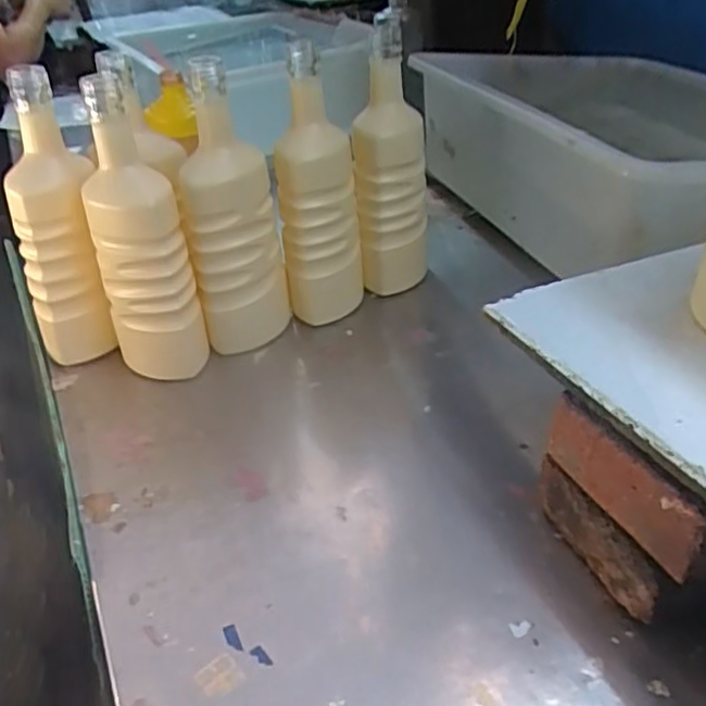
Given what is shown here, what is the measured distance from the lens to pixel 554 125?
0.60 metres

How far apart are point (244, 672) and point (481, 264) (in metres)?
0.54

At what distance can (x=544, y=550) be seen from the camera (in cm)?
45.8

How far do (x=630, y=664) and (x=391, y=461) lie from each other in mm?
216

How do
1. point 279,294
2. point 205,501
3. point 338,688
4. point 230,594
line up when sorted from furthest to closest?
1. point 279,294
2. point 205,501
3. point 230,594
4. point 338,688

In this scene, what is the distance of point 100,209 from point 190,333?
0.13 meters

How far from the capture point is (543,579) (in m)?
0.44

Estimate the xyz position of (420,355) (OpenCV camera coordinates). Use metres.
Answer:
(0.065, 0.003, 0.648)

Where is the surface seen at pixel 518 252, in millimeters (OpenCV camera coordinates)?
(187, -114, 767)

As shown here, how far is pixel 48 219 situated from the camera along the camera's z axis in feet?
1.82

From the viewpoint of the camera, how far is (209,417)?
59.1cm

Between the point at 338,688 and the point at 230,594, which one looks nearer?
the point at 338,688

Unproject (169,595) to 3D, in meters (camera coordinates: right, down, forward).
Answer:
(-0.119, 0.158, 0.440)

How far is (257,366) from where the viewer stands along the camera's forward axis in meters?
0.66

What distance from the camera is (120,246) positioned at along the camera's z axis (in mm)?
548

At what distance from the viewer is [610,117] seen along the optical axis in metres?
0.82

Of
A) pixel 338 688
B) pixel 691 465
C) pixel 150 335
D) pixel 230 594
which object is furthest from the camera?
pixel 150 335

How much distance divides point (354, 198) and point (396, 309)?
0.438 feet

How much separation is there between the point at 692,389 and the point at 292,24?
2.875 ft

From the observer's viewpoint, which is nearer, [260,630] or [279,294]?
[260,630]

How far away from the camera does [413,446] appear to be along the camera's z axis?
1.797ft

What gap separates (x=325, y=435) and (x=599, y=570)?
0.772 feet

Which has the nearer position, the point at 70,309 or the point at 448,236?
the point at 70,309
